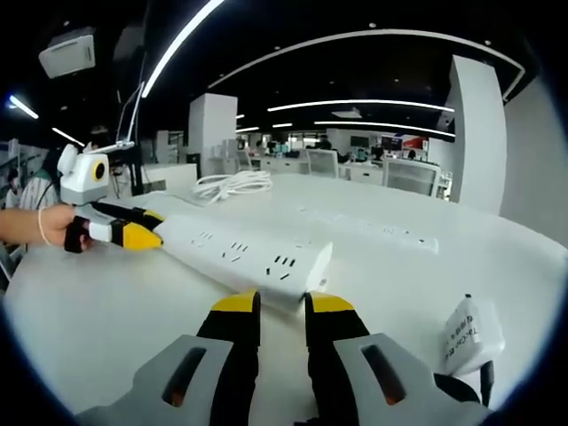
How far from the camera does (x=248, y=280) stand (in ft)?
0.442

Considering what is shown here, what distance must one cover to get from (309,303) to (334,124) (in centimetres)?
525.4

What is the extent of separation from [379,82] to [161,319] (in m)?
4.376

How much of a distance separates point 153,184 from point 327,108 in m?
4.489

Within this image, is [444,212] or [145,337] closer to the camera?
[145,337]

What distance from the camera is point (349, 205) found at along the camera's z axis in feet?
1.429

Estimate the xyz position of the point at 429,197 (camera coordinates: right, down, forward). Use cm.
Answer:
(62.7, -6.4, 62.5)

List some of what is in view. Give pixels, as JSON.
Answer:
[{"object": "coiled white cable", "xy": [235, 183]}, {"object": "white charger", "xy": [470, 342]}]

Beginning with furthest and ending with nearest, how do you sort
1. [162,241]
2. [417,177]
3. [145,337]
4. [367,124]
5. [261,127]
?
[261,127]
[367,124]
[417,177]
[162,241]
[145,337]

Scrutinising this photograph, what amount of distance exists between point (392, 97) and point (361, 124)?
1.354m

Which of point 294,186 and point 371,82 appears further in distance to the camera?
point 371,82

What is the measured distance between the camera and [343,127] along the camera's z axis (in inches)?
179.54

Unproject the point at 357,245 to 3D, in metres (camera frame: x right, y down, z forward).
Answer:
(0.101, 0.045, 0.239)

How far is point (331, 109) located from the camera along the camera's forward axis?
439.4 centimetres

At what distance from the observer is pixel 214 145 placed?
4322mm

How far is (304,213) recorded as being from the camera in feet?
1.195

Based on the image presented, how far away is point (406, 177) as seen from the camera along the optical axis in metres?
1.157

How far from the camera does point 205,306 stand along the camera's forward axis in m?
0.127
